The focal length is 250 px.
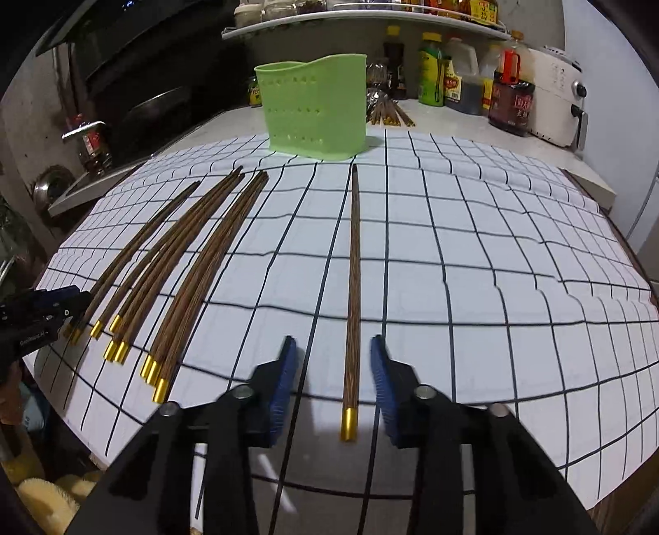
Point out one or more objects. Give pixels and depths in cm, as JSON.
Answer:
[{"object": "lone chopstick", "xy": [353, 288], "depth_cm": 15.8}]

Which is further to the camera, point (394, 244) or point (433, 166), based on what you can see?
point (433, 166)

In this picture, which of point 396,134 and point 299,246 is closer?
point 299,246

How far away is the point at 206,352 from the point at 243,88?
90.3 centimetres

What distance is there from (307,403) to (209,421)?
0.203 ft

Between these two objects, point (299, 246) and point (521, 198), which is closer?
point (299, 246)

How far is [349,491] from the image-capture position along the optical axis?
0.09 m

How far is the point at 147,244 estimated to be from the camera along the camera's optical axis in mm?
213

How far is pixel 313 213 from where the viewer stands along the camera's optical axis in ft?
0.70

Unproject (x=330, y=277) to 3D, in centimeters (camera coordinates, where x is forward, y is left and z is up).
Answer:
(16.6, 0.1, 0.2)

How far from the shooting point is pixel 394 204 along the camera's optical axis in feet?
0.71

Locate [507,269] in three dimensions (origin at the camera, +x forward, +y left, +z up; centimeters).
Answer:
(15.8, -13.1, 0.9)

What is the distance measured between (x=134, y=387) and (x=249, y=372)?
8.8 cm

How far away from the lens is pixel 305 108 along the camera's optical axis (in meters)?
0.25

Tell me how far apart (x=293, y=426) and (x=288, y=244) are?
0.423 ft

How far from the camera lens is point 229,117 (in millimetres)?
620

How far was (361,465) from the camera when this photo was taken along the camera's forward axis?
0.306 ft

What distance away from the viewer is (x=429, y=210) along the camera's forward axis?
0.21 metres
